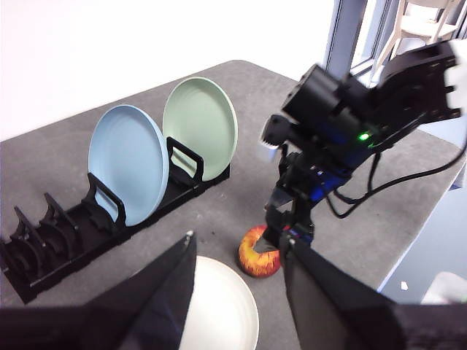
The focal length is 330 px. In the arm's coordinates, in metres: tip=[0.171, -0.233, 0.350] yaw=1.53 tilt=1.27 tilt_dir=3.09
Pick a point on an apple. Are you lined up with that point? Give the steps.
Apple: at (260, 257)
Where the gripper would land, going straight down: below the picture
Error right in the picture ≈ 0.045 m
Error up in the picture ≈ 0.219 m
Picture right, in the arm's axes = (cos(yaw), sin(yaw)) = (cos(1.53), sin(1.53)) = (0.041, 0.999)
Picture up, in the arm's axes = (-sin(yaw), cos(yaw)) = (-0.999, 0.041)
Move = error right · picture right + error up · picture up = 0.045 · (0.041, 0.999) + 0.219 · (-0.999, 0.041) = (-0.217, 0.054) m
New position = tip + move = (0.171, -0.233) + (-0.217, 0.054) = (-0.046, -0.179) m
Length of the move = √((-0.217)² + 0.054²) = 0.224 m
Lined up (within 0.02 m)? 0.224 ≥ 0.02, so no
